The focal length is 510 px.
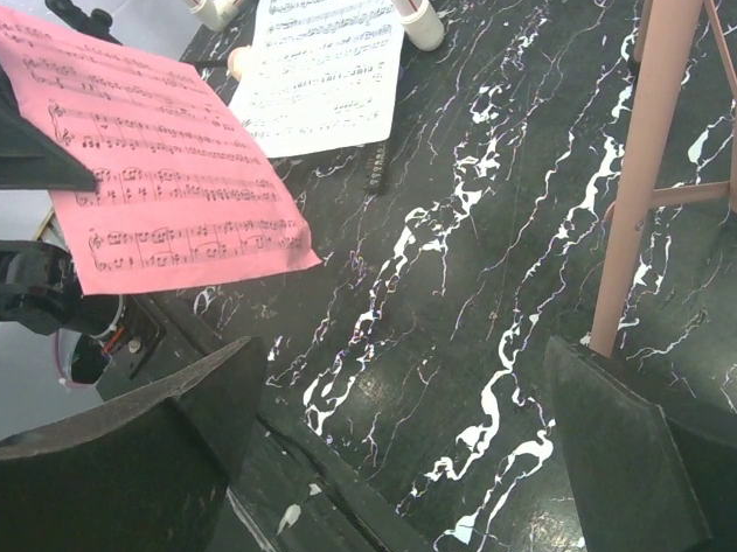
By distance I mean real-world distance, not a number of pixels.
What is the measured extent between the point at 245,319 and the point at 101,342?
0.747 feet

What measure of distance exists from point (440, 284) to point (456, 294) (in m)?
0.018

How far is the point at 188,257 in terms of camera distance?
1.396 ft

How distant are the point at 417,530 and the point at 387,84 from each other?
1.293 ft

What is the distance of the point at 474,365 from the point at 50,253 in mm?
468

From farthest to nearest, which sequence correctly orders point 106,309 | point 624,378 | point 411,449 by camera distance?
point 106,309 > point 411,449 > point 624,378

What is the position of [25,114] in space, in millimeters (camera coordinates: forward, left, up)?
(365, 234, 110)

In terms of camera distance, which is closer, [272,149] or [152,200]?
[152,200]

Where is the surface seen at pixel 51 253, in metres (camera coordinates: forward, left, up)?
(0.568, 0.337, 0.024)

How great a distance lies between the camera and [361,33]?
53.2cm

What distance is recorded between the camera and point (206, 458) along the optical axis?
0.358 feet

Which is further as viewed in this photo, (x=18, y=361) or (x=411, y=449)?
(x=18, y=361)

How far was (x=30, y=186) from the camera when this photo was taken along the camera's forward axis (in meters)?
0.376

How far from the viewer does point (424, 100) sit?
19.71 inches

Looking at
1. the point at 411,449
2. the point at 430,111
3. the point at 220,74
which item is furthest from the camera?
the point at 220,74

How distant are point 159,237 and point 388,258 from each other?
0.619ft

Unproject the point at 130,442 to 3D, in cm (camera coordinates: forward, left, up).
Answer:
(8.1, 3.7, -2.6)

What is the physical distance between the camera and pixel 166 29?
849 millimetres

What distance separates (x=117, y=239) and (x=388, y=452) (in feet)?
0.873

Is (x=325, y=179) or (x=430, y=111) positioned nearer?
(x=430, y=111)

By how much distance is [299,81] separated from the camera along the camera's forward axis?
561 millimetres

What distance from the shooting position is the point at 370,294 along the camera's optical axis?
0.455 metres

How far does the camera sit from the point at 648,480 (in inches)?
3.21
